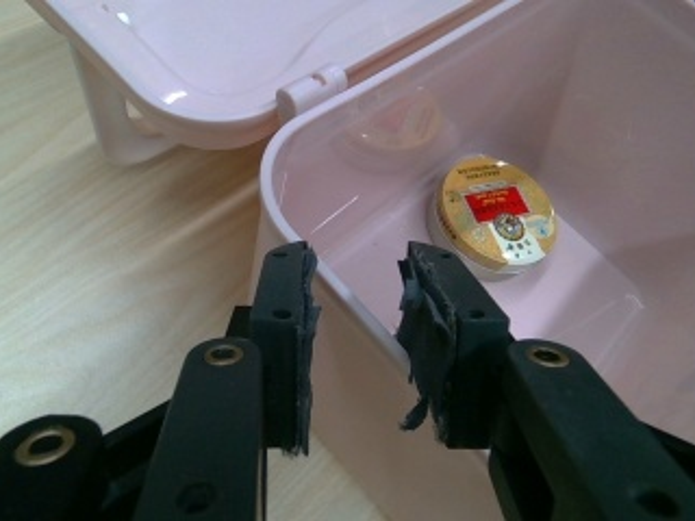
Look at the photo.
Pixel x=455, y=22 has a depth from the camera of 19.4 cm.
The tin at x=496, y=211 has a depth from the camera of 25.4 cm.
Pixel x=528, y=146 has a depth from the camera of 28.5 cm.
Pixel x=639, y=157 has a depth from the camera of 24.8 cm.
Pixel x=229, y=352 has a depth from the camera of 7.2 cm.
Pixel x=511, y=70 has a depth from the camera of 23.6 cm.
Pixel x=365, y=387 lies at a distance from the tin at x=496, y=211 of about 15.9 cm.
